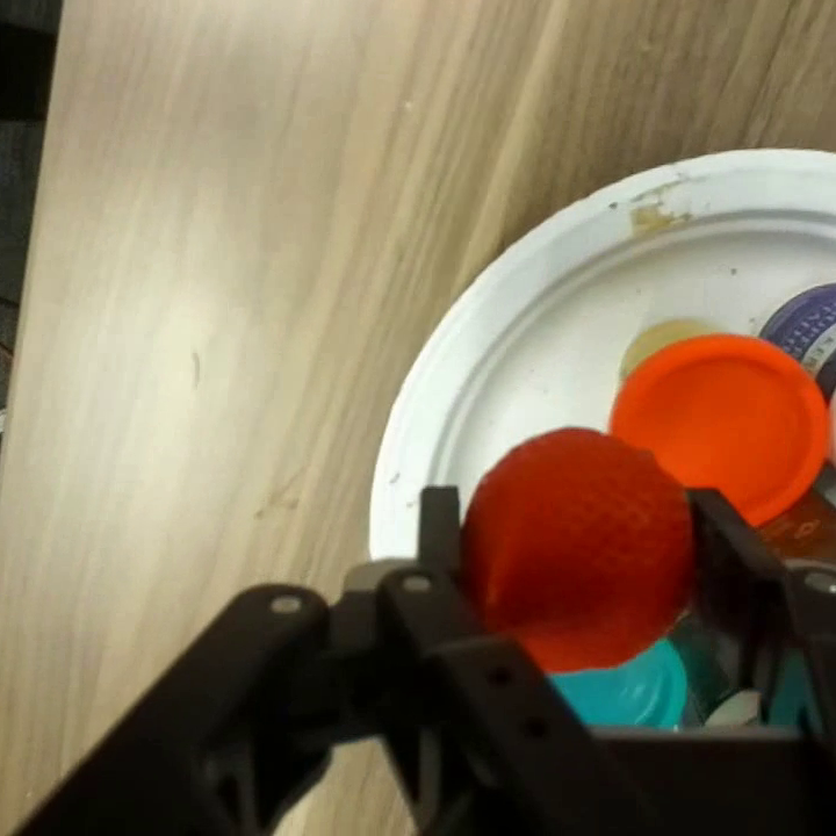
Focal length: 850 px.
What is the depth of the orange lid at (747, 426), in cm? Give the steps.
Physical size ≈ 5.1 cm
Endpoints: (640, 363), (821, 470)
Size in the image = √((821 − 640)² + (470 − 363)²) = 210 px
Distance from the camera = focal length × physical size / size in the image = 850 × 5.1 / 210 = 20.6 cm
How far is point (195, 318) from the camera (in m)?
0.26
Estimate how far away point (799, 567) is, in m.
0.13
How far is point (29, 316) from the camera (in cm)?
25.6
